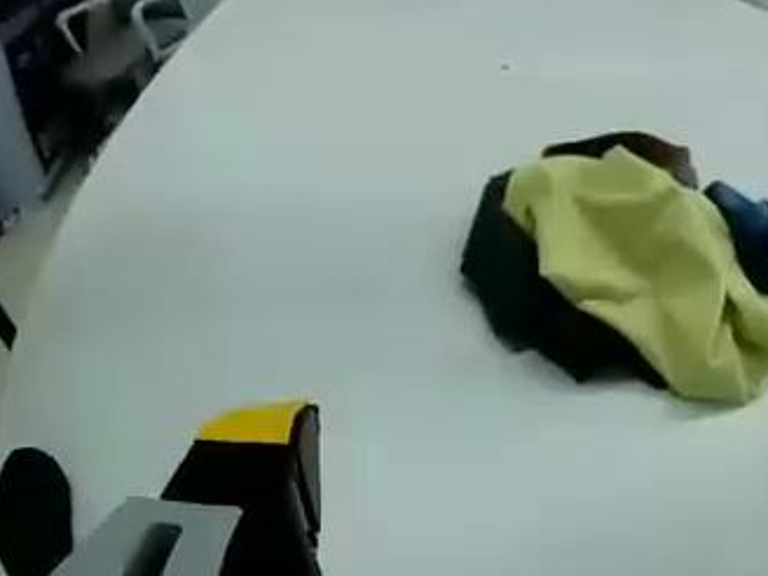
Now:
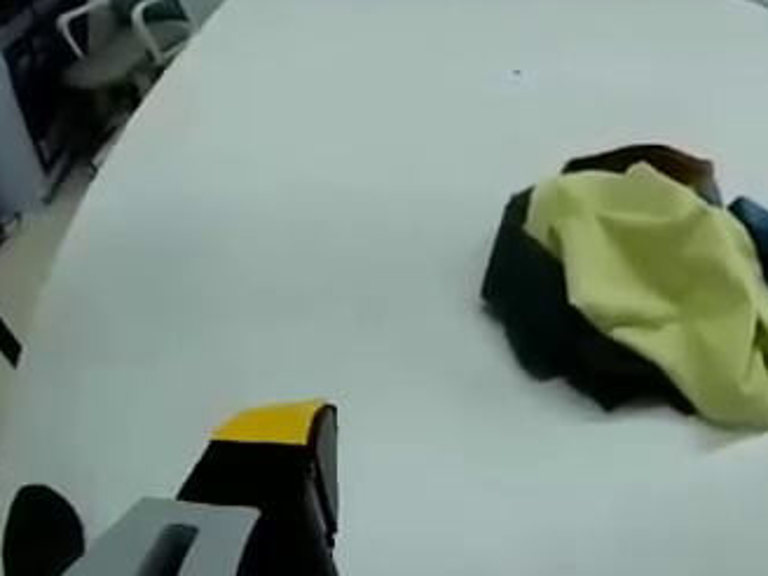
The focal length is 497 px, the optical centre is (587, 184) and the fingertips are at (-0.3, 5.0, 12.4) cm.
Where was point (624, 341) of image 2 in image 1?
[593, 313]
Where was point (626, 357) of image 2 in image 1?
[595, 328]
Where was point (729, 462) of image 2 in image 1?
[702, 438]
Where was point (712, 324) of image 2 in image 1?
[681, 298]
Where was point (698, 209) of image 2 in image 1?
[670, 190]
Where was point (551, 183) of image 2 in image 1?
[530, 167]
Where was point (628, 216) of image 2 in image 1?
[602, 196]
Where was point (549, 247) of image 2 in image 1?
[524, 225]
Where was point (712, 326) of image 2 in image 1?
[681, 301]
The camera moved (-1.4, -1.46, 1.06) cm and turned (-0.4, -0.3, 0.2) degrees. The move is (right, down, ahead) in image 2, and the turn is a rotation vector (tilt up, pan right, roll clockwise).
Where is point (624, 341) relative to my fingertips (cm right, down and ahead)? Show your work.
Same point in image 1: (593, 313)
Lens distortion: too large to triangulate
Depth by eye ≈ 25.4 cm
Right of the camera ≈ 2.0 cm
Down from the camera ≈ 8.3 cm
Offset = (right, down, depth) − fingertips = (2.0, 8.3, 25.4) − (-0.3, 5.0, 12.4) = (2.3, 3.3, 13.0) cm
Between the fingers? no
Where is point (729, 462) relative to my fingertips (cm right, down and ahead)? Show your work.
Same point in image 1: (702, 438)
Lens distortion: too large to triangulate
Depth by eye ≈ 23.6 cm
Right of the camera ≈ 7.9 cm
Down from the camera ≈ 15.3 cm
Offset = (right, down, depth) − fingertips = (7.9, 15.3, 23.6) − (-0.3, 5.0, 12.4) = (8.2, 10.3, 11.2) cm
Between the fingers? no
